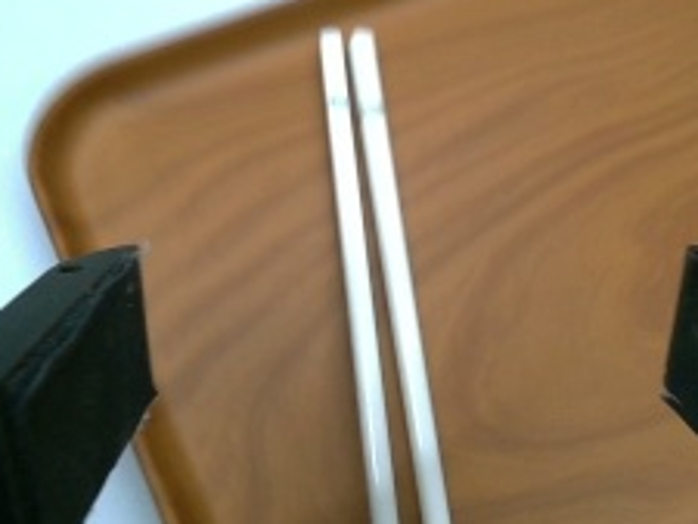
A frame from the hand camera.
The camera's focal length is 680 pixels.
### Out of point column 628, row 510 and point column 473, row 168, which one is the farther away?
Options: point column 628, row 510 | point column 473, row 168
point column 473, row 168

### Which is closer: point column 367, row 193, point column 612, row 441?
Options: point column 612, row 441 | point column 367, row 193
point column 612, row 441

### Camera distance of point column 60, row 196?
Options: 4 cm | 8 cm | 18 cm
18 cm

### I want to know how far point column 311, row 482 is from the camera.
Options: 5 cm | 8 cm | 15 cm
15 cm

### Depth reading at point column 373, row 367?
Options: 12 cm | 16 cm | 8 cm
16 cm

### Measure point column 473, row 168 to point column 311, row 482, straight line.
Options: 18 cm | 10 cm
10 cm

### Straight-line distance, point column 60, row 196 to point column 612, row 441?
Options: 5 cm | 28 cm | 8 cm | 15 cm
15 cm

